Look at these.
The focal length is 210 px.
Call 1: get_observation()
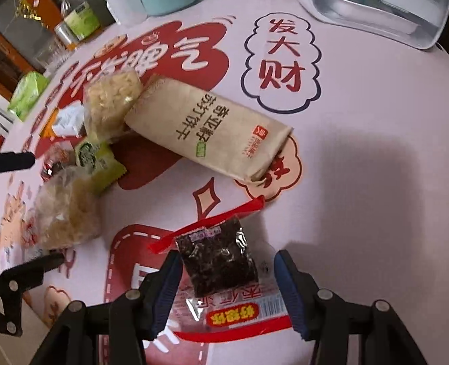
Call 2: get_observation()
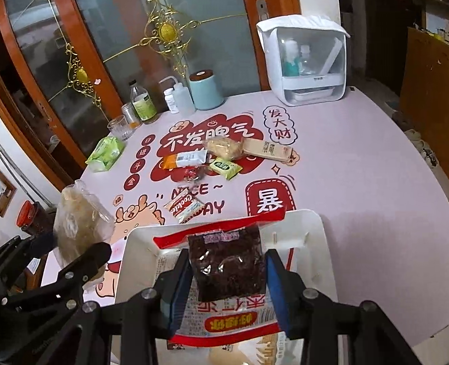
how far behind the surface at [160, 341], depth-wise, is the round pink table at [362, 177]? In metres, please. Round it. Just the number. 0.13
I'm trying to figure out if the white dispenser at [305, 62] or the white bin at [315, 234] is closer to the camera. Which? white bin
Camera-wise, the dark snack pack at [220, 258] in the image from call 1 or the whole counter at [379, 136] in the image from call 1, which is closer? dark snack pack
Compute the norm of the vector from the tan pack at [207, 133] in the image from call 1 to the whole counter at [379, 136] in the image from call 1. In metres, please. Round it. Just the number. 0.14
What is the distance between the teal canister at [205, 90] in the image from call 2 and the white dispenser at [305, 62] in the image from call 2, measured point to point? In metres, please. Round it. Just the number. 0.34
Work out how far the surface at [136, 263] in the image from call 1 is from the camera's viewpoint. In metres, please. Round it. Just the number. 0.14
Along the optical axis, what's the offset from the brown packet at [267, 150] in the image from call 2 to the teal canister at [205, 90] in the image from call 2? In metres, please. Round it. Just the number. 0.20
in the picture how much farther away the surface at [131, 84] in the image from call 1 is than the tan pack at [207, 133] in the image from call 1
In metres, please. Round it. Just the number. 0.03
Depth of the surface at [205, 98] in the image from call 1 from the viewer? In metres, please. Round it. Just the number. 0.15
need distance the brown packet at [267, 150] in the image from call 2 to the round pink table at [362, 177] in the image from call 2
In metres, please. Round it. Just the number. 0.23
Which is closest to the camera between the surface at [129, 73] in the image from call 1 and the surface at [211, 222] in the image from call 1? surface at [211, 222] in the image from call 1
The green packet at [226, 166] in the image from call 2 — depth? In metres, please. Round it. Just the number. 0.47
